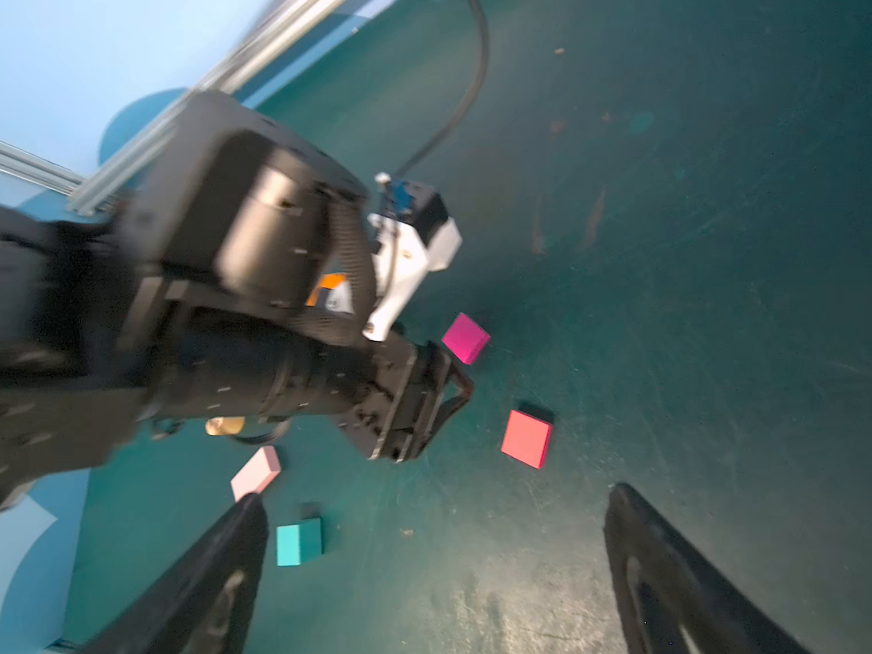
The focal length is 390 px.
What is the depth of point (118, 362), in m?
0.125
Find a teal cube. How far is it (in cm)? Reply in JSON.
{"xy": [301, 536], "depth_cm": 35.9}
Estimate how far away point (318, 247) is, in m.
0.160
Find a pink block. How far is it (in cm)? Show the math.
Position in the image: (259, 471)
Opposite edges: (234, 497), (276, 453)
Span in pixels = √((276 - 234)² + (497 - 453)²) = 61 px
True span ≈ 6.8 cm
Distance from the camera = focal length × true span / span in pixels = 390 × 6.8 / 61 = 43.5 cm
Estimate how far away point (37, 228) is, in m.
0.112
